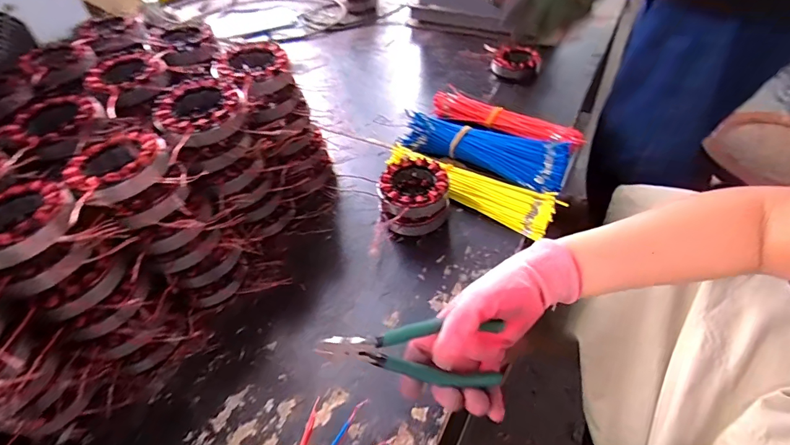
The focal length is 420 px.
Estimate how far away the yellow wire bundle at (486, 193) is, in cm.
57.9
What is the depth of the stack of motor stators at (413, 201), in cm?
54.2
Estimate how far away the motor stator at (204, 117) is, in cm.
45.0
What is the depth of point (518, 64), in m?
0.794
